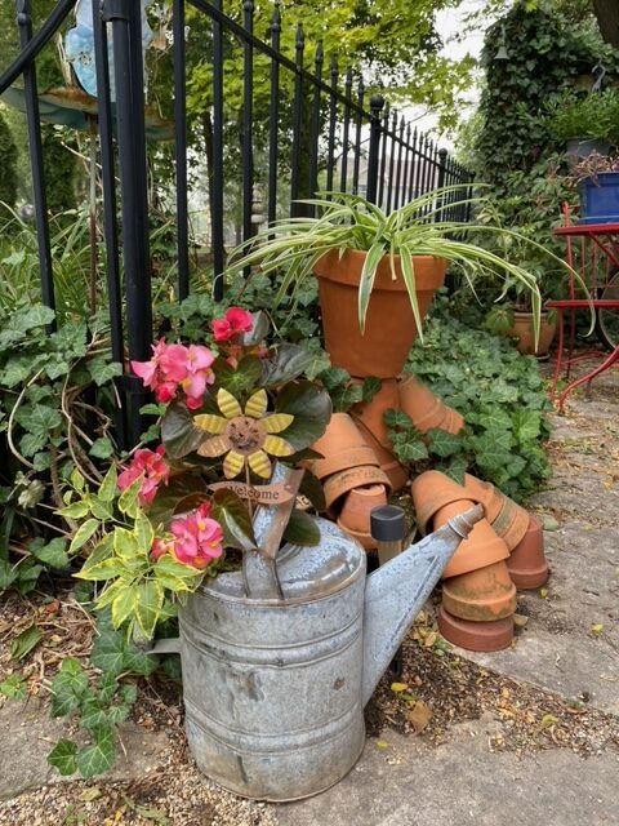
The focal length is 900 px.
will need to grip the terracotta pot located at (x=381, y=311), how wide is it
I need it in meters. Round it.
=> 0.2
Measure the galvanized watering can for me, longest side. I need it in meters. Round it.
=> 0.5
Across, is the stacked terracotta pot located at (x=481, y=559) bigger than 0.27 m?
=> nope
What would a ruler say the spider plant located at (x=381, y=243) is, lengthwise (meters)? Round it.
=> 0.6
